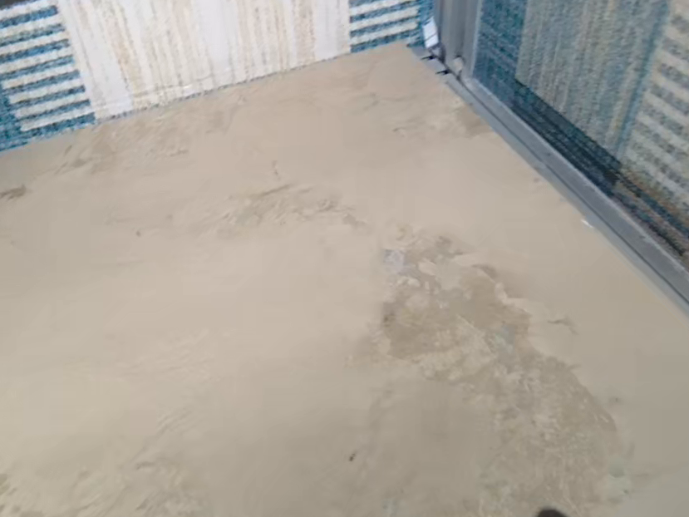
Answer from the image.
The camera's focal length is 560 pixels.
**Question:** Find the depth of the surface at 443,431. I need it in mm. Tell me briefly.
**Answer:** About 279 mm.

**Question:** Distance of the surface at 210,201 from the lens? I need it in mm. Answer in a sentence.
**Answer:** I'd estimate 398 mm.

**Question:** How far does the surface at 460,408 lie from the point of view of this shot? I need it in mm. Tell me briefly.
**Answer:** 288 mm.

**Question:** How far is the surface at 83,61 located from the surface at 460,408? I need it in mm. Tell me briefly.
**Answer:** Best guess: 407 mm.

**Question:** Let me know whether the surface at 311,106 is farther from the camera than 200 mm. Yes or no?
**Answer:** yes

